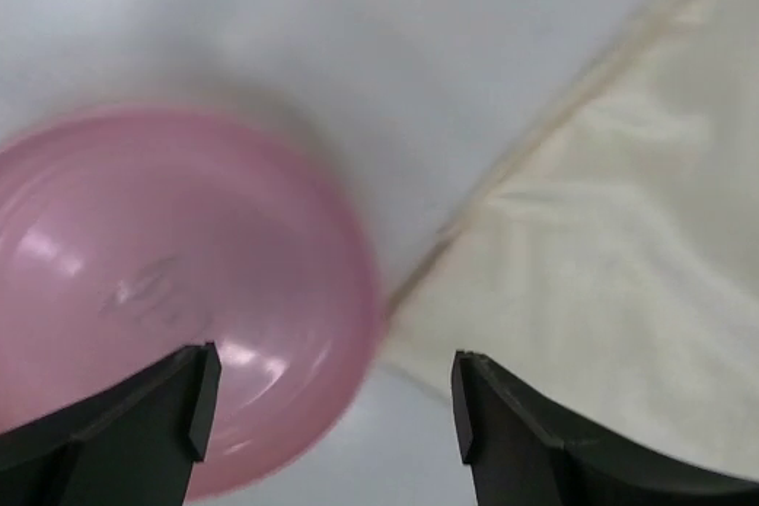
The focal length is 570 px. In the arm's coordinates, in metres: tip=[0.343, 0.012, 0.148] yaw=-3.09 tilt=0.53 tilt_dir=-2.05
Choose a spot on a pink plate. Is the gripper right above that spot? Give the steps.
Pink plate: at (126, 234)
Going straight down, the gripper lands at: (262, 220)
Offset right in the picture: about -0.060 m
Offset up in the picture: about -0.003 m
Picture right, in the arm's axes = (cos(yaw), sin(yaw)) = (cos(-3.09), sin(-3.09)) = (-0.999, -0.052)
Picture up, in the arm's axes = (-sin(yaw), cos(yaw)) = (0.052, -0.999)
Move = offset right * picture right + offset up * picture up = -0.060 * (-0.999, -0.052) + (-0.003) * (0.052, -0.999) = (0.060, 0.006) m
Target = tip + move = (0.343, 0.012) + (0.060, 0.006) = (0.403, 0.018) m
Length of the move = sqrt(0.060^2 + 0.006^2) = 0.060 m
Lined up (within 0.02 m)? 0.060 >= 0.02, so no
